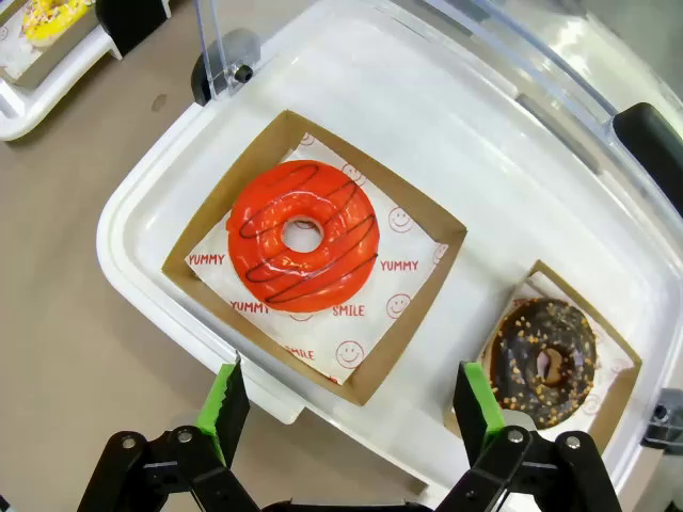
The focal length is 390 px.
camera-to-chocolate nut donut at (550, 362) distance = 23.5 cm
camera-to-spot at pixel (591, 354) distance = 23.0 cm
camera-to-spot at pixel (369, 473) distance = 23.7 cm
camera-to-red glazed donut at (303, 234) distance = 24.2 cm
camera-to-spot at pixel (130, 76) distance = 25.8 cm
